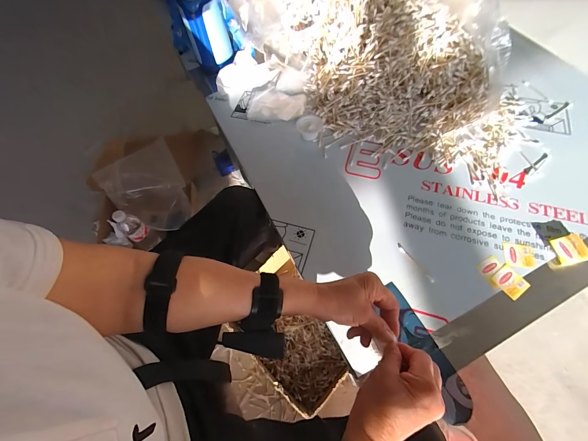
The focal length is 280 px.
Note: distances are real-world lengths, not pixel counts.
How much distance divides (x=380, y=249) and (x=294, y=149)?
270 millimetres

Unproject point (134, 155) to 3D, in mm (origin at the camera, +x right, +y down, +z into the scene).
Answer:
(-591, -239, 1039)

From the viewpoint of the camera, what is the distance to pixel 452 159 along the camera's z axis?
1.790 ft

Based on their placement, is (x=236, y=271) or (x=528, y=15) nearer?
(x=236, y=271)

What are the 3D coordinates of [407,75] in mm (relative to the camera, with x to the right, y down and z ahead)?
(232, -298, 575)

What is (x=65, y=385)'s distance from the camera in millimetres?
159

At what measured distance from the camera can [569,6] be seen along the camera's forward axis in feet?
3.056

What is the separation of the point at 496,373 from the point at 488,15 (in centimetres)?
85.4

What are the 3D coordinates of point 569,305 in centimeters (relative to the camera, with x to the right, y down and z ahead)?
(83.0, 25.5, 84.4)

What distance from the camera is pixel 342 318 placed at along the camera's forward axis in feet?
1.083

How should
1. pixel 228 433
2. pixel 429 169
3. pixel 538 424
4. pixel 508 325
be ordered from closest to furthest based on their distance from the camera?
pixel 228 433, pixel 508 325, pixel 429 169, pixel 538 424

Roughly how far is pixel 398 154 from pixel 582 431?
84.7cm

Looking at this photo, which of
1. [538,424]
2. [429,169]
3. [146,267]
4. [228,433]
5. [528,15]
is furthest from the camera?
[528,15]

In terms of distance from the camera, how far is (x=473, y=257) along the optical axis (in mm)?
464

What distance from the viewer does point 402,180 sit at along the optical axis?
534mm

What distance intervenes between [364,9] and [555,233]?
58.0 centimetres

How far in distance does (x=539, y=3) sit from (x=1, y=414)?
60.95 inches

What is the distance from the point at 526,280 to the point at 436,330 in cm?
17.1

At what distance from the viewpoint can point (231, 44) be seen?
2.374 feet

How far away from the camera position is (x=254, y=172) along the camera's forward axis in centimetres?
59.4

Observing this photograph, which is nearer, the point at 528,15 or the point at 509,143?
the point at 509,143

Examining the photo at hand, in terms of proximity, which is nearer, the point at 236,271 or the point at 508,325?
the point at 236,271

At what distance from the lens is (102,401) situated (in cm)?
17.2
